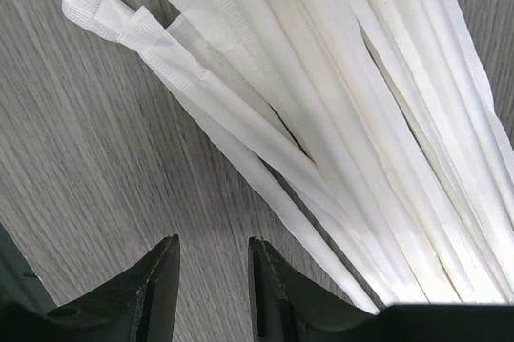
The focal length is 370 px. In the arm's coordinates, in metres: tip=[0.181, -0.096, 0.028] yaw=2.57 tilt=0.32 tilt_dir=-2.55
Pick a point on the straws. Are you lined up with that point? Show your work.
Straws: pixel (363, 149)
Spot straight below the gripper: (209, 216)
Offset right in the image ≈ 0.060 m
Offset up in the image ≈ 0.035 m
Image right, in the arm's axes = (cos(yaw), sin(yaw)) = (cos(2.57), sin(2.57)) = (-0.841, 0.541)
Image up, in the arm's axes = (-sin(yaw), cos(yaw)) = (-0.541, -0.841)
Move = offset right × image right + offset up × image up = 0.060 × (-0.841, 0.541) + 0.035 × (-0.541, -0.841) = (-0.069, 0.003) m
Target = tip + move = (0.181, -0.096) + (-0.069, 0.003) = (0.112, -0.093) m
Length of the move = √((-0.069)² + 0.003²) = 0.069 m
Lined up (within 0.02 m)? 0.069 ≥ 0.02, so no
